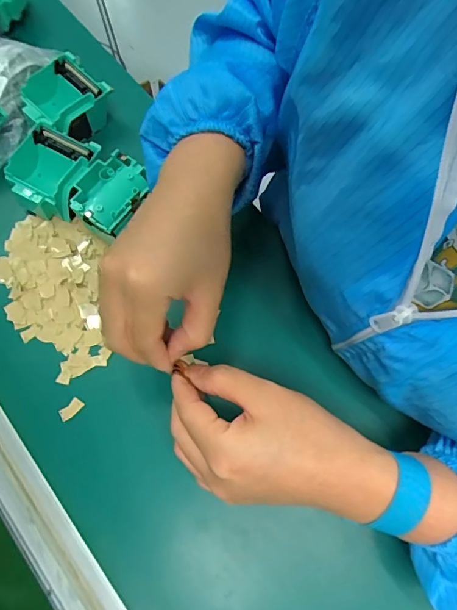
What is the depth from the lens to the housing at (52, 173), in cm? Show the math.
Edges: (62, 133), (31, 212)
True size across the line of sight ≈ 8.1 cm
Apparent size = √((62 - 31)² + (212 - 133)²) = 85 px
Focal length ≈ 430 px
Depth = focal length × true size / apparent size = 430 × 8.1 / 85 = 41.0 cm
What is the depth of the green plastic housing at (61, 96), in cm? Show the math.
Edges: (32, 74), (100, 130)
True size across the line of sight ≈ 9.0 cm
Apparent size = √((100 - 32)² + (130 - 74)²) = 88 px
Depth = focal length × true size / apparent size = 430 × 9.0 / 88 = 44.0 cm
